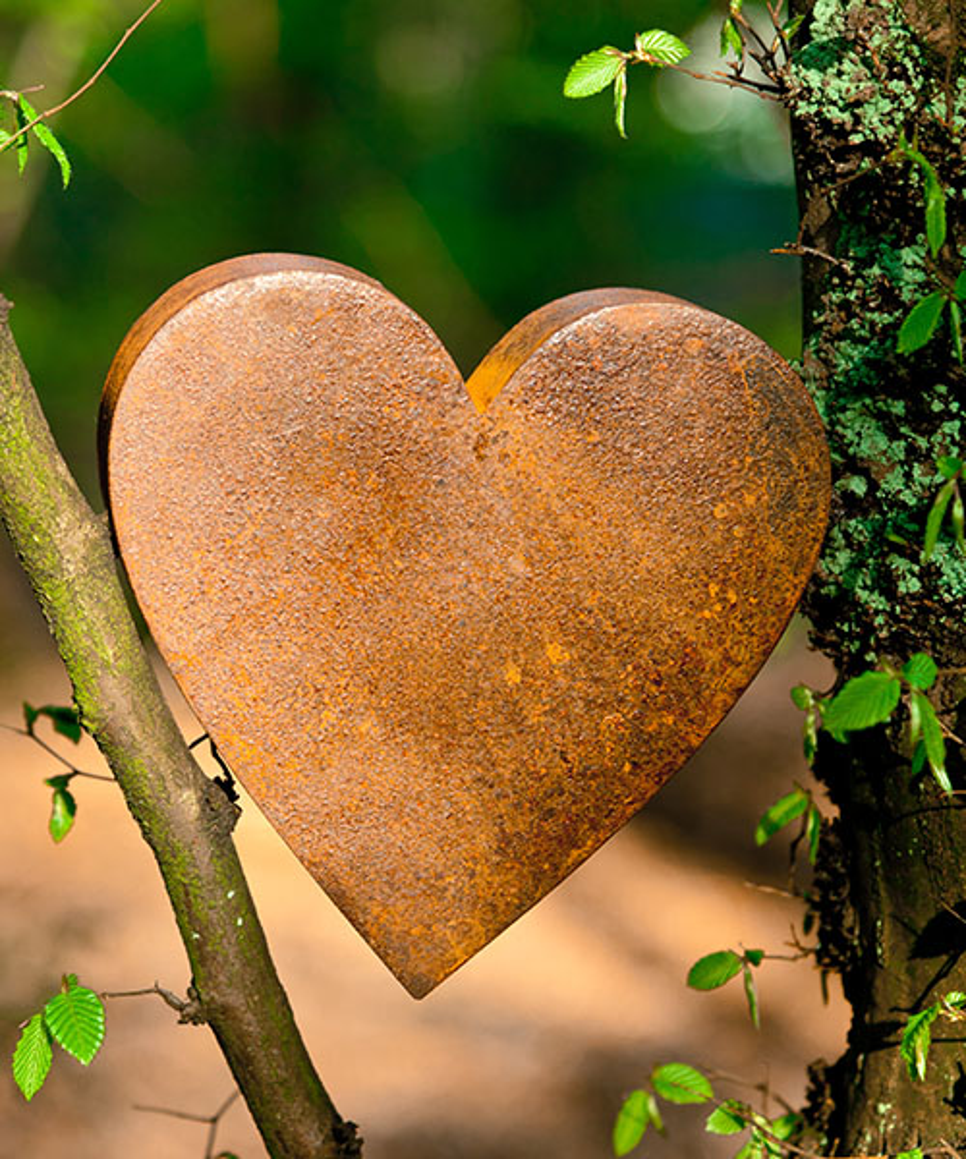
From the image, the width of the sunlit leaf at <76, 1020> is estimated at 2 centimeters.
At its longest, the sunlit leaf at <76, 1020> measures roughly 3 centimeters.
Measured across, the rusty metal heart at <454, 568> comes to 23 centimeters.
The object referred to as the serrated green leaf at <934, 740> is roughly 3 centimeters long.
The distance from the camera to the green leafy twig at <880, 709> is 56 centimeters.
